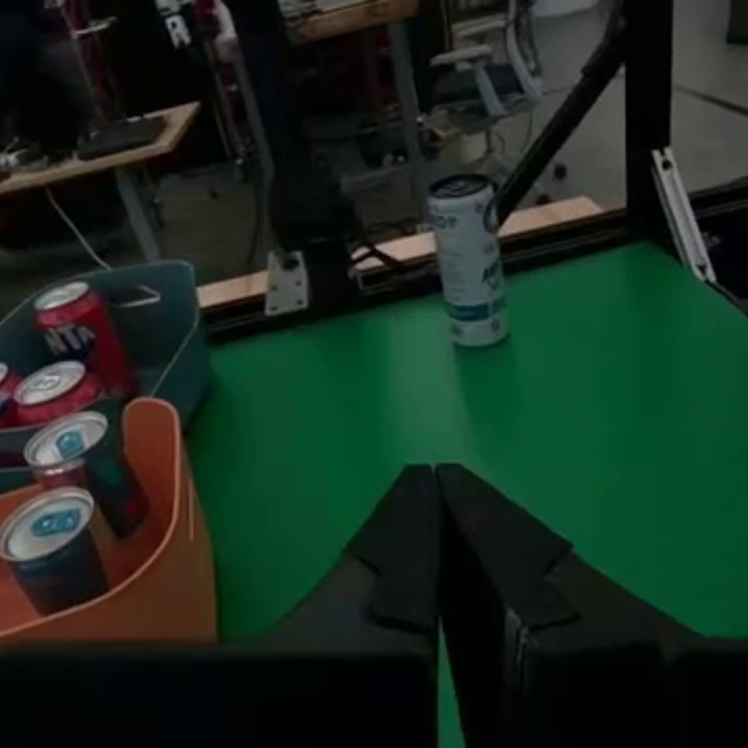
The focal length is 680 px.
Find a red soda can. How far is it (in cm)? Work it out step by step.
Location: (57, 391)
Opposite edges: (16, 405), (94, 377)
Span in the image = √((94 − 16)² + (405 − 377)²) = 83 px
Physical span ≈ 5.8 cm
Distance from the camera = focal length × physical span / span in the image = 680 × 5.8 / 83 = 47.5 cm
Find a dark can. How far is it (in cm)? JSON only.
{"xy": [52, 539], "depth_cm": 34.0}
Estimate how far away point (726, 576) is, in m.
0.39
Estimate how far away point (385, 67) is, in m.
3.31
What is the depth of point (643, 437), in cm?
49.7
